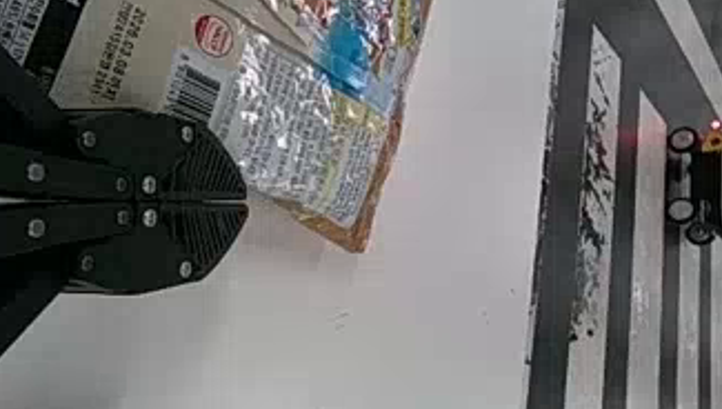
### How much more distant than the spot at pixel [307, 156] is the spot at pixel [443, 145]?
Approximately 14.5cm.

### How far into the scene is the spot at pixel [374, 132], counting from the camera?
Roughly 25.1cm.

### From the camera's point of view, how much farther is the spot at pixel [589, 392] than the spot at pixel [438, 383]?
Depth difference is 183.8cm.

